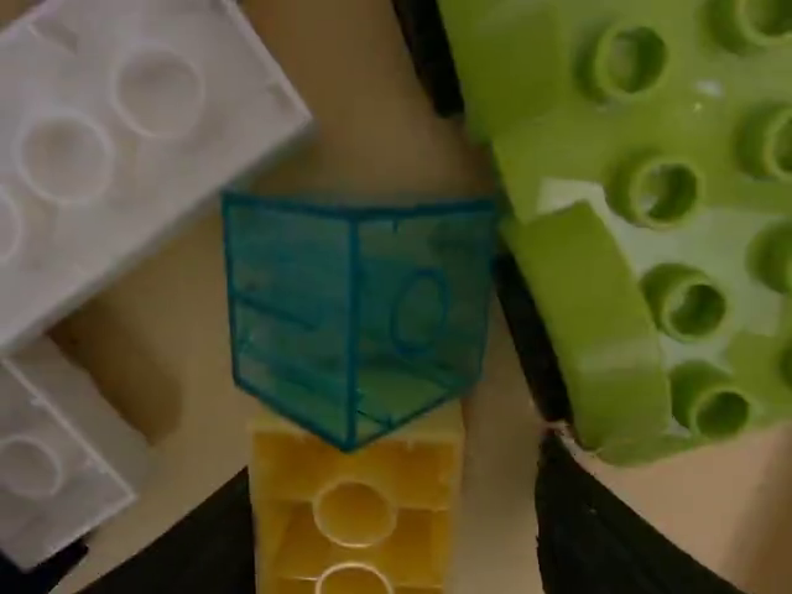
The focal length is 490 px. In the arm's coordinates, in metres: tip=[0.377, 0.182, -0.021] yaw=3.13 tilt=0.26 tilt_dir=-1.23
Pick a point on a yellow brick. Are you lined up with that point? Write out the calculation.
Yellow brick: pixel (357, 519)
Going straight down, the gripper lands at: (409, 477)
Offset right in the image ~ -0.006 m
Offset up in the image ~ 0.005 m (measured parallel to the ground, though from here the point appears below the landing spot)
Image right, in the arm's axes = (cos(yaw), sin(yaw)) = (cos(3.13), sin(3.13)) = (-1.000, 0.012)
Image up, in the arm's axes = (-sin(yaw), cos(yaw)) = (-0.012, -1.000)
Move = offset right * image right + offset up * image up = -0.006 * (-1.000, 0.012) + 0.005 * (-0.012, -1.000) = (0.006, -0.005) m
Goal = tip + move = (0.377, 0.182) + (0.006, -0.005) = (0.383, 0.177) m
Distance to move = sqrt(0.006**2 + (-0.005)**2) = 0.008 m
Lined up (within 0.02 m)? 0.008 < 0.02, so yes
